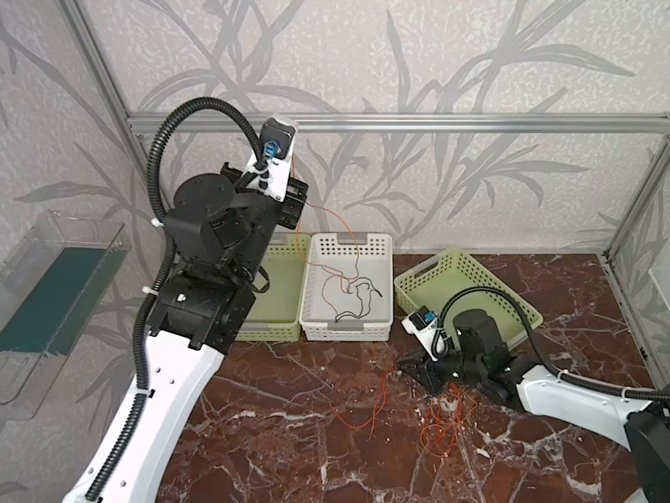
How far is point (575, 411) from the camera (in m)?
0.574
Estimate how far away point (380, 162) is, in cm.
107.7
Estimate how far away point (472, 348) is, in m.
0.716
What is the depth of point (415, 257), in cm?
124.8
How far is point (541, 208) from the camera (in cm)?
118.0
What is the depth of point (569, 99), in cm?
95.5
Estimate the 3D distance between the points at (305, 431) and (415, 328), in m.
0.334
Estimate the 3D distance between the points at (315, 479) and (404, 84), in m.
0.813
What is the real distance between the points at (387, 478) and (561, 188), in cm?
81.3
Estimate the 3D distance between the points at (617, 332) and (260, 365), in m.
0.853
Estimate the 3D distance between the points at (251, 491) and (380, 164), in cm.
76.3
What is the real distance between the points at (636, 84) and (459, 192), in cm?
42.9
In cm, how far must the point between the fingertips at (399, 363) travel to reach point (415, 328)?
11.5
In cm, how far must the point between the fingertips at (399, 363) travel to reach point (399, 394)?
12.5
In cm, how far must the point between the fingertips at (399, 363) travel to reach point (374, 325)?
14.7
